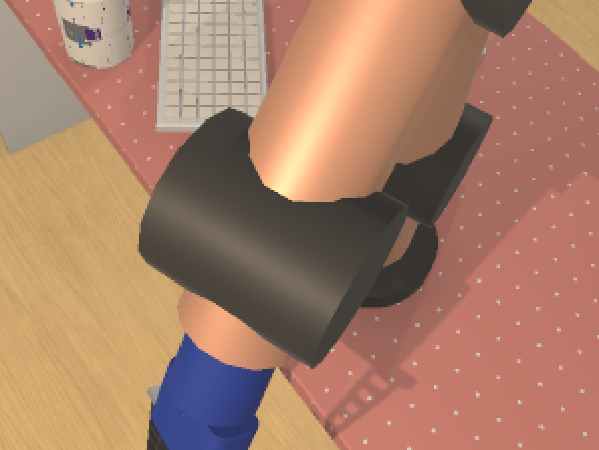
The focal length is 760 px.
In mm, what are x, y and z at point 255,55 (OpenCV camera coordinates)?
(-55, -209, 935)

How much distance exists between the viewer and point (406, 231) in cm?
72.7

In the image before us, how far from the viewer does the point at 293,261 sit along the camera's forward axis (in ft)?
1.303

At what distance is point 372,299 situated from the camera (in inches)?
30.35

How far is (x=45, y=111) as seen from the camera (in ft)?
5.603

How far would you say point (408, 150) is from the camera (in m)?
0.587

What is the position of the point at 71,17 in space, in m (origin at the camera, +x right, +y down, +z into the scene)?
(-0.255, -0.233, 0.849)

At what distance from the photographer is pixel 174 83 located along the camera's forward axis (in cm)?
90.1

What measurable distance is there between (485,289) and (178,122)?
390 mm

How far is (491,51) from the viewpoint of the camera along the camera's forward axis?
99.8 centimetres

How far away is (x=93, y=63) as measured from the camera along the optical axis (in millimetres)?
910

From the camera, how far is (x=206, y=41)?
0.940 meters

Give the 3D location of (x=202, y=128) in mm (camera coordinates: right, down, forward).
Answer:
(-54, -54, 425)
